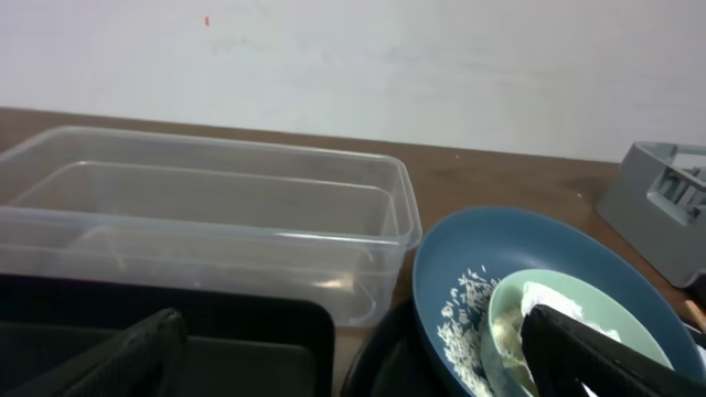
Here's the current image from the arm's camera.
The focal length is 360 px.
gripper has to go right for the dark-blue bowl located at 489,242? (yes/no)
yes

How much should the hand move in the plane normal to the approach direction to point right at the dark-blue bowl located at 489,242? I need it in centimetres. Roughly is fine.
right by 13; down by 11

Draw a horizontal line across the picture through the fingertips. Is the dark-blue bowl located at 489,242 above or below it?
above

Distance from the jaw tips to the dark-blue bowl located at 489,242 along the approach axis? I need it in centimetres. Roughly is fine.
21

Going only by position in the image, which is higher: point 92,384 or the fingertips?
the fingertips

